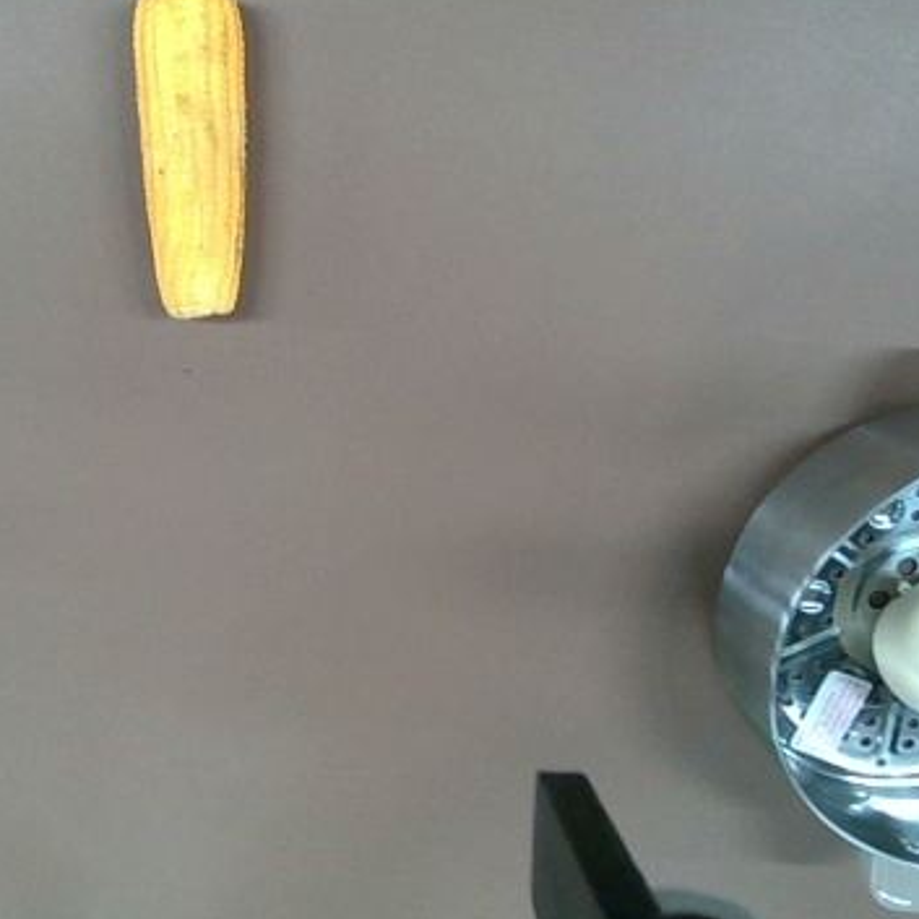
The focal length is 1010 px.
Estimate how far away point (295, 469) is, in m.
0.55
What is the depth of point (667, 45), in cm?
49.3
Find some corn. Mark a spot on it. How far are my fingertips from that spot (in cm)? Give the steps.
Where the fingertips would meet: at (247, 795), depth ~ 16.4 cm
Corn: at (188, 27), depth ~ 44.9 cm
Ahead = object depth - fingertip depth = 44.9 - 16.4 = 28.5 cm
Right of the fingertips ~ -4.5 cm
Down from the fingertips ~ -23.9 cm
Total distance = sqrt(ahead**2 + right**2 + down**2) = sqrt(28.5**2 + (-4.5)**2 + (-23.9)**2) = 37.5 cm
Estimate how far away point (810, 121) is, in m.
0.50
